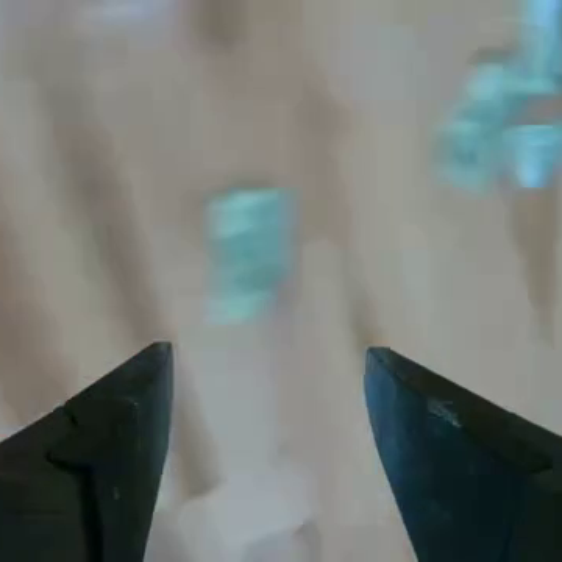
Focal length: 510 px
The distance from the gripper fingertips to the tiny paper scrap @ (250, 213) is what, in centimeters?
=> approx 13.8 cm
